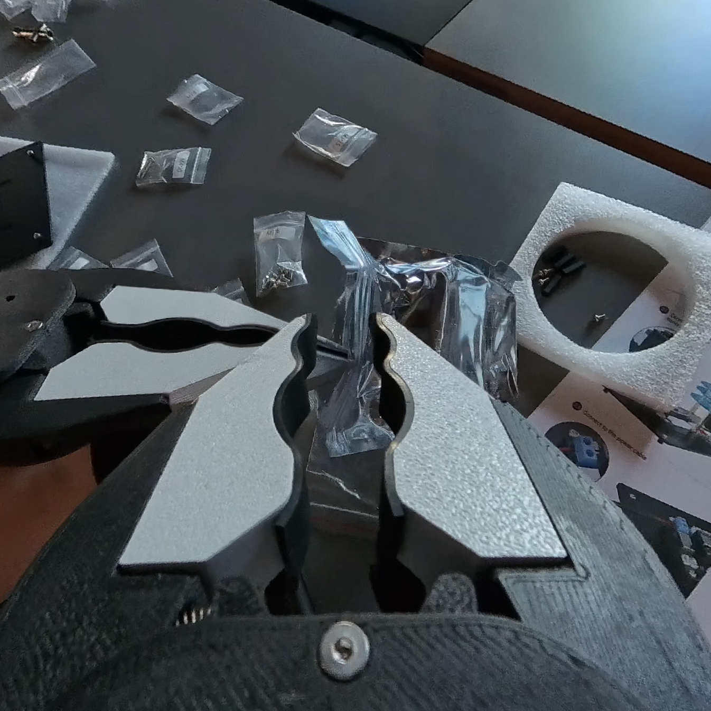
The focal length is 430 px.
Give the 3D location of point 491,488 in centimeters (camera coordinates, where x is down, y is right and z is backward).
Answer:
(2.3, 2.4, -7.5)

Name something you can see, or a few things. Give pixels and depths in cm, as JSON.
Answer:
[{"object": "dark table", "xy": [447, 122], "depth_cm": 34.3}, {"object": "bag", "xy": [447, 314], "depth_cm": 17.4}]

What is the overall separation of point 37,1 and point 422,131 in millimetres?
496

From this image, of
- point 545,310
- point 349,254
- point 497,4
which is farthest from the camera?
point 497,4

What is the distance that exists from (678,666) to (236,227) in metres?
0.341

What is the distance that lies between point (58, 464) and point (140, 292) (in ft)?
0.233

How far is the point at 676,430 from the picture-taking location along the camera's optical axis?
0.775 feet

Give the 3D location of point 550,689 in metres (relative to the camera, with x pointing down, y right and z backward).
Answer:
(0.037, 0.022, -0.047)

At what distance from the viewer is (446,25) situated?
0.386m

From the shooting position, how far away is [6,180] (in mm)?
377

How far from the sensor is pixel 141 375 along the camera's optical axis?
0.137 metres

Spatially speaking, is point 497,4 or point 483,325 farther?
point 497,4

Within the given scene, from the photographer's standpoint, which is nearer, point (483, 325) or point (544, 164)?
point (483, 325)

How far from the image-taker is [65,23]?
18.59 inches

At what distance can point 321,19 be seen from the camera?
1.431 ft

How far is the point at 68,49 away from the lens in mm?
448

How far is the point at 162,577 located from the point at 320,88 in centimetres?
41.6

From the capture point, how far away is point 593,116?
0.325m
